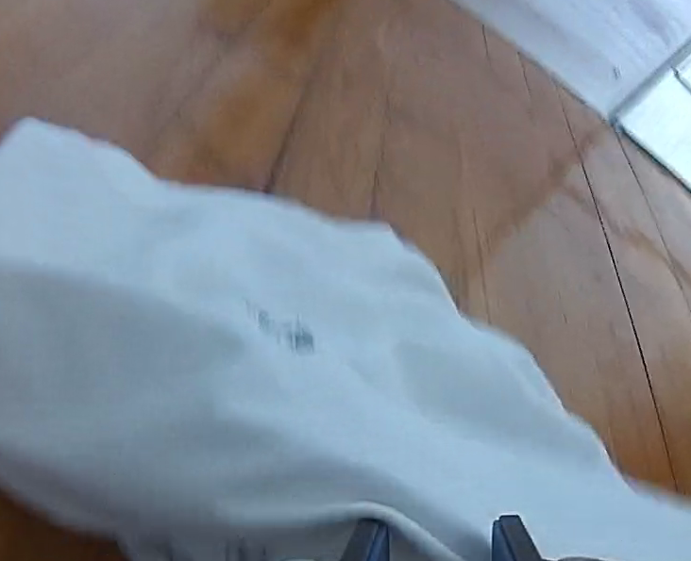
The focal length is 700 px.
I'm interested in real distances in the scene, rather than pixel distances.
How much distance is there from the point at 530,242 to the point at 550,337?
9.9 centimetres

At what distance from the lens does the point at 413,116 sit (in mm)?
543

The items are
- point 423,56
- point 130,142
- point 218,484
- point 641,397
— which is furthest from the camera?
point 423,56

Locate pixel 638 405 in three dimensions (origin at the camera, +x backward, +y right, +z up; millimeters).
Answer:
(-435, 194, -80)

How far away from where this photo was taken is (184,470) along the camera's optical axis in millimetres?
149

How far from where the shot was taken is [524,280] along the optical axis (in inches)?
18.08

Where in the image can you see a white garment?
(198, 354)

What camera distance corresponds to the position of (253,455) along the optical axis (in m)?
0.149

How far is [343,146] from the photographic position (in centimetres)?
44.2

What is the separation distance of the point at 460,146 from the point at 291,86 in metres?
0.160

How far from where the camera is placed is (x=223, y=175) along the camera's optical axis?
0.351 metres

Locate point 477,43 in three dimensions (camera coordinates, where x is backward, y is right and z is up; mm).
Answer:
(-822, 152, 294)

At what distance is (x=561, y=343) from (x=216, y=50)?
0.291 m

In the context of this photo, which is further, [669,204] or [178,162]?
[669,204]

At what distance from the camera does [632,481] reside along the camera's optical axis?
370 mm

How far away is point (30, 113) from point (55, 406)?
197mm

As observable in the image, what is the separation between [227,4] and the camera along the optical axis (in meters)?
0.502
